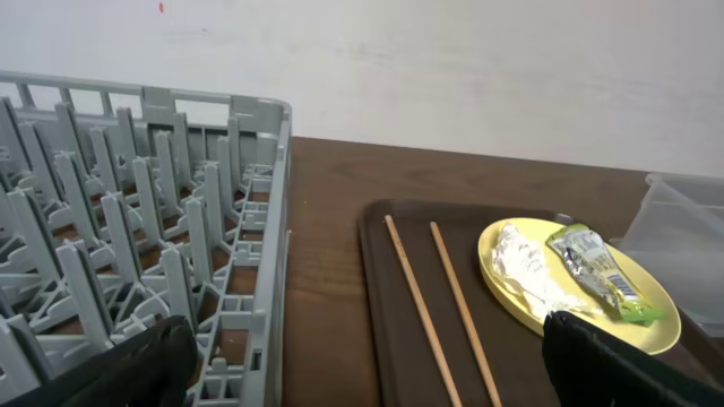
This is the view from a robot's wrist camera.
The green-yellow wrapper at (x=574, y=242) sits 37.8 cm from the gripper's fingertips.
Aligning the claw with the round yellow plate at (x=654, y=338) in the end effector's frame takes 25.4 cm to the right and 17.4 cm down.
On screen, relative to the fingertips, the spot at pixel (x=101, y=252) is higher.
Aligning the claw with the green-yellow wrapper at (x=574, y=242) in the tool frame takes 22.8 cm to the right and 14.0 cm down.
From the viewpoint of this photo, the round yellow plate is 31.8 cm away.
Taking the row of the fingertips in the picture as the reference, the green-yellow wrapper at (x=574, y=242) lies above it.
